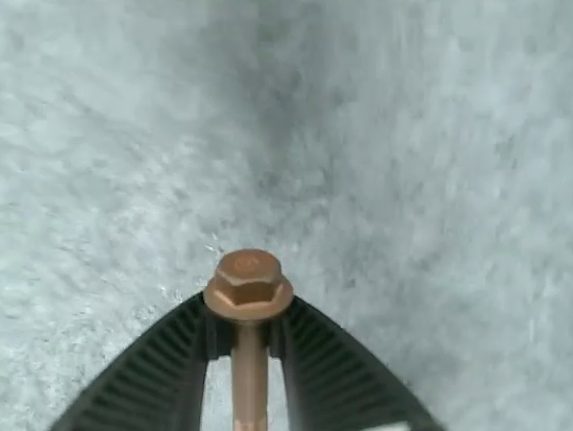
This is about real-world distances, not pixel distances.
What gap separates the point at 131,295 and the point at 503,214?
0.610 feet

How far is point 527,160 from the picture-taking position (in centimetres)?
21.8

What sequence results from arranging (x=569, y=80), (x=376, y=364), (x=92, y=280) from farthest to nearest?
1. (x=92, y=280)
2. (x=569, y=80)
3. (x=376, y=364)

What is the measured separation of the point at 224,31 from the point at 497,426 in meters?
0.231

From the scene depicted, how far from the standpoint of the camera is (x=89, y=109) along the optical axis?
0.228 m

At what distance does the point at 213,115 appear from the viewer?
0.224 meters

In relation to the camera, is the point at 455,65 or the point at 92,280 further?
the point at 92,280

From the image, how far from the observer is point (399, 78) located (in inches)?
8.51

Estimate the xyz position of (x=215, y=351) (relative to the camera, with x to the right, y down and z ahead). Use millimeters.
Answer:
(-18, 34, 116)

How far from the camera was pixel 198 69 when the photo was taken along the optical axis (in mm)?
221

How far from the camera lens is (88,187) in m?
0.233

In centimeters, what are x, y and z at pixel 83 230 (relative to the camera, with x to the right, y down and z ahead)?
(-10.3, 0.7, 23.7)

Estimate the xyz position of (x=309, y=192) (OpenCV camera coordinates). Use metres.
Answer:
(0.011, -0.011, 0.226)

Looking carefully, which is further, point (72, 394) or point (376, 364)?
point (72, 394)

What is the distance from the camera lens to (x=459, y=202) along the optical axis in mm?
223

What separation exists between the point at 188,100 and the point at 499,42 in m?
0.143

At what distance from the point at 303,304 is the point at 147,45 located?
161mm

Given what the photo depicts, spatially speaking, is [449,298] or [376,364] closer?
[376,364]

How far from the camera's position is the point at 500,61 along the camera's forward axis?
21.2 cm

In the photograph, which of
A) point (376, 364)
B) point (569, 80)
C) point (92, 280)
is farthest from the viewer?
point (92, 280)

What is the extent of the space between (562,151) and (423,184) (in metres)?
0.062

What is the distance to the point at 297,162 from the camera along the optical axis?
0.737 feet

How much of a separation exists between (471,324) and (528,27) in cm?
13.7
